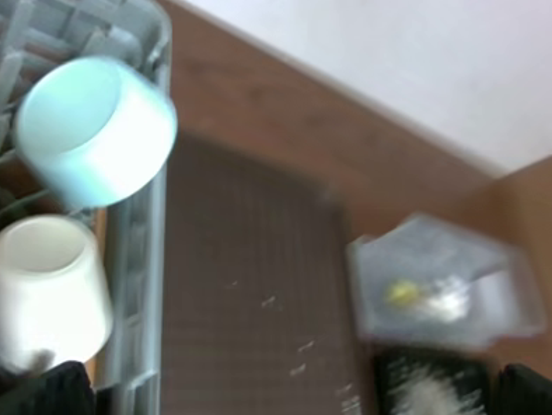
Give your best guess for how wide the cup at [95, 124] is. Round it. Say it as you would aloud.
Eleven centimetres
How far does the cup at [95, 124] lie from the point of view of this shot? Round it. Say it as you would aloud.
Thirty-one centimetres
